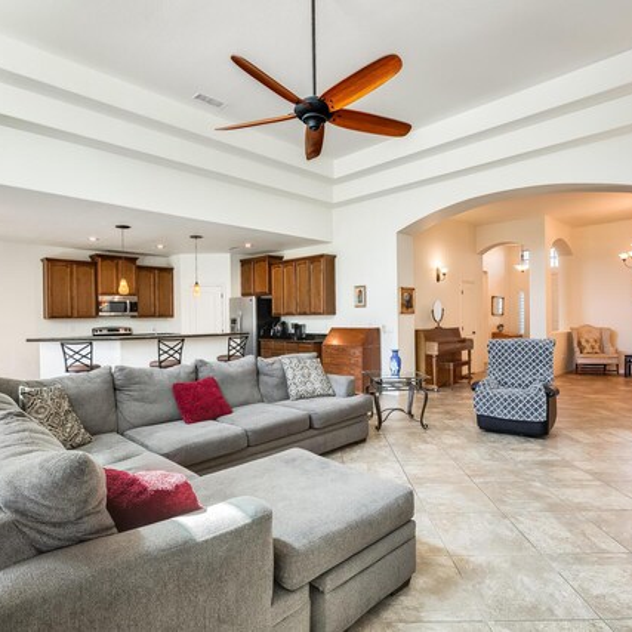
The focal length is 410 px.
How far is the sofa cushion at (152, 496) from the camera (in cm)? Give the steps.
Endpoints: (106, 505), (201, 506)
Real size: about 33.0 cm
Size in pixels = sqrt((201 - 106)^2 + (506 - 505)^2) = 95 px
Depth = focal length * real size / size in pixels = 410 * 33.0 / 95 = 142.4 cm
